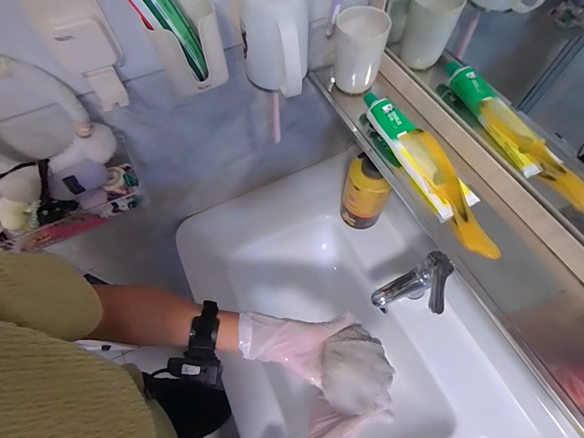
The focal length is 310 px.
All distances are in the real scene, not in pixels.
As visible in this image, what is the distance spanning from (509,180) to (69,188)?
57.2cm

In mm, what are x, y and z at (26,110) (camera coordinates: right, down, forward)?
(-327, -133, 381)

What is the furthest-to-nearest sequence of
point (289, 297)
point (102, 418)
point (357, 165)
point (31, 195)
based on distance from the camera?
point (289, 297) → point (357, 165) → point (31, 195) → point (102, 418)

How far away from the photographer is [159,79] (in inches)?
16.98

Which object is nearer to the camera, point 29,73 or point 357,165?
point 29,73

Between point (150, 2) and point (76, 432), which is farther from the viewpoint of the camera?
point (150, 2)

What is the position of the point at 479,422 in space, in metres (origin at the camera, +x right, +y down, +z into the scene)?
(0.318, 0.346, 0.527)

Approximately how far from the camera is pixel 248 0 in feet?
1.098

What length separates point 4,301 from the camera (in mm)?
255

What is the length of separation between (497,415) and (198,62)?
713mm

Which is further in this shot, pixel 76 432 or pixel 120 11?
pixel 120 11

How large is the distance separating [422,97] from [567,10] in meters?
0.458

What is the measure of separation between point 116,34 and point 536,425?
84.0cm

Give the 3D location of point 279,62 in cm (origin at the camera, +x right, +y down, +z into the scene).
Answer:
(-1.5, -18.9, 37.3)

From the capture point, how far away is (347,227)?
2.291 feet

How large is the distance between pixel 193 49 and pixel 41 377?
354mm

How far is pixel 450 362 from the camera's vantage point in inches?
23.52

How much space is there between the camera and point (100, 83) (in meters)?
0.391

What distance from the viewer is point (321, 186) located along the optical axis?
0.741 meters

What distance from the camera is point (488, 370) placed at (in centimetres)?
56.9

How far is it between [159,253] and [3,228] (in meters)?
0.338

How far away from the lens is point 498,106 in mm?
436

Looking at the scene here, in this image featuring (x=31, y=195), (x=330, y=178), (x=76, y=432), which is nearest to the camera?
(x=76, y=432)
